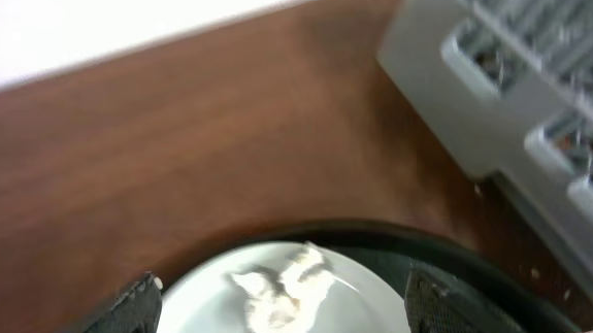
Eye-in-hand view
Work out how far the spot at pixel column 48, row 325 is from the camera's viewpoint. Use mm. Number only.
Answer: 211
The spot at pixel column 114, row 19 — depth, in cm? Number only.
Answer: 30.5
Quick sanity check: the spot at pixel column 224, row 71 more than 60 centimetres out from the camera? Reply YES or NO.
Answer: NO.
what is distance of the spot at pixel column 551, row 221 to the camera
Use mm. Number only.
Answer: 246
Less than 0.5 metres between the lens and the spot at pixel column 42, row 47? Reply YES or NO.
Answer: YES.
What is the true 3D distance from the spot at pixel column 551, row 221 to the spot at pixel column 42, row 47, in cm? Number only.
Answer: 43.9
